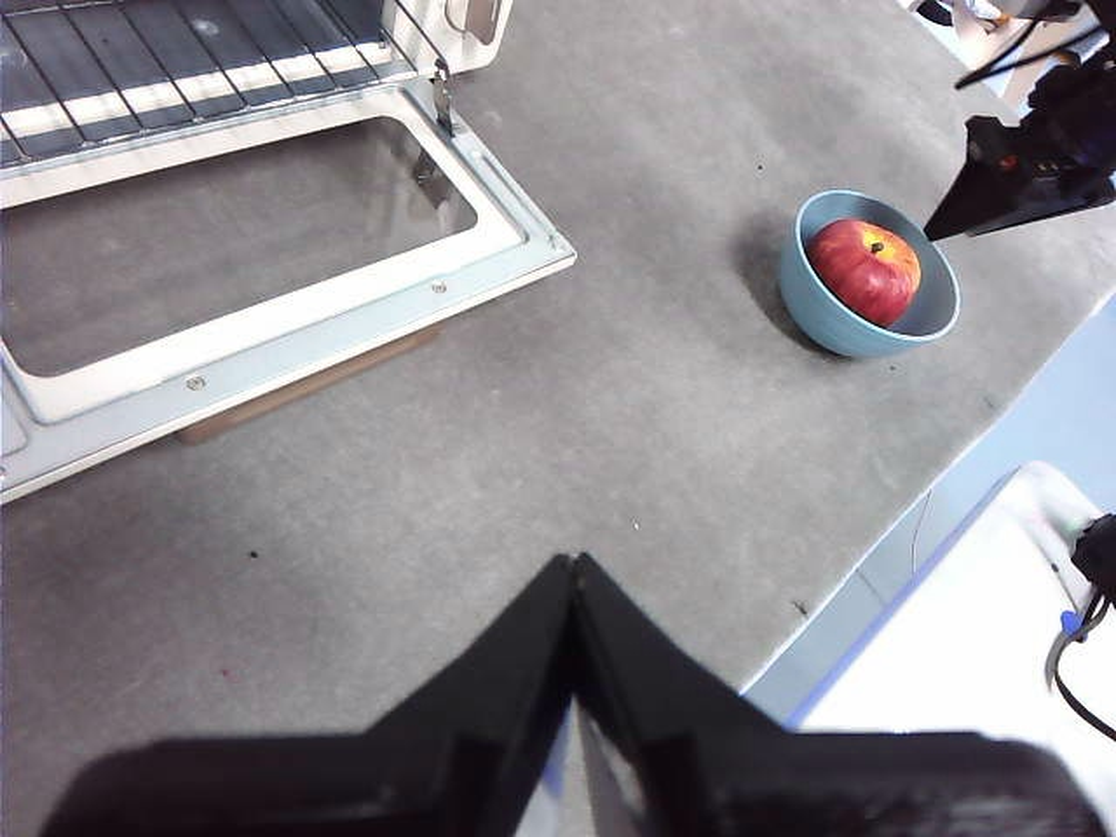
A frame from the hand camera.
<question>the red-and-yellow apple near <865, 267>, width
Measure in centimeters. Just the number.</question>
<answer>7.4</answer>
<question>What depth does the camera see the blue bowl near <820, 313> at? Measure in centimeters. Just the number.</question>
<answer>49.3</answer>
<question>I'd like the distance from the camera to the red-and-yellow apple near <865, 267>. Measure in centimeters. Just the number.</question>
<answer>49.6</answer>
